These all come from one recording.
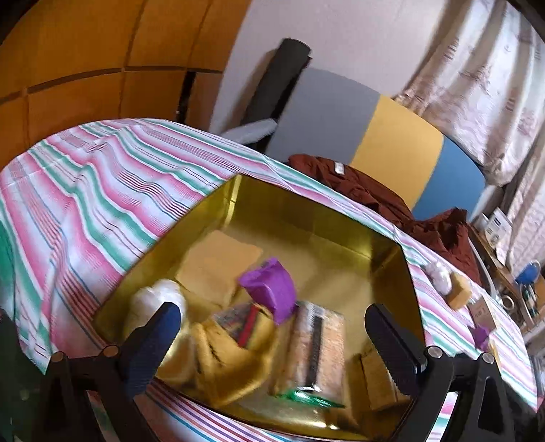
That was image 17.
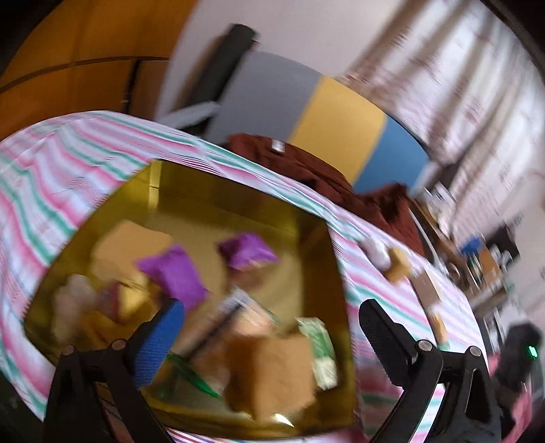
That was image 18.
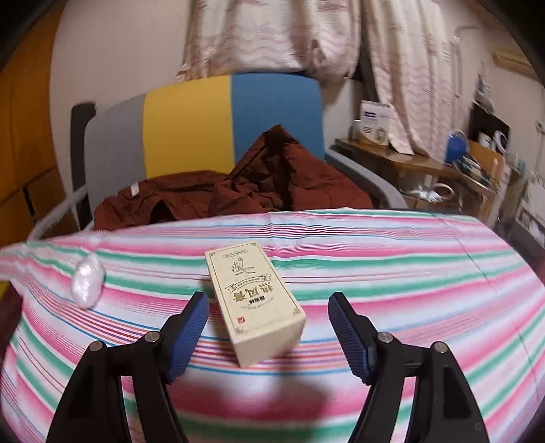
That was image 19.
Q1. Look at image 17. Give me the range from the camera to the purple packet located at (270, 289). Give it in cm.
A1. About 17.9 cm

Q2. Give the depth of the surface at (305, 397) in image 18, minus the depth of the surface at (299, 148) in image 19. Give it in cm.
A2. -45.1 cm

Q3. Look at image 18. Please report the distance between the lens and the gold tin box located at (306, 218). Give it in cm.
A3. About 30.2 cm

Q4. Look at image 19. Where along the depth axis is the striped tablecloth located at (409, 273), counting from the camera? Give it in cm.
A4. About 21.4 cm

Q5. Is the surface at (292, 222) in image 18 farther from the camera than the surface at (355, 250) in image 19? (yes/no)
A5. Yes

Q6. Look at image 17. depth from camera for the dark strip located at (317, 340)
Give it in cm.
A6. About 16.5 cm

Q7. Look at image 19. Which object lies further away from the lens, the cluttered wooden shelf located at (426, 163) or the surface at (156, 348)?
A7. The cluttered wooden shelf located at (426, 163)

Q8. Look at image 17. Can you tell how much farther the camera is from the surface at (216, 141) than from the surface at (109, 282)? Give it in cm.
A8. About 34.6 cm

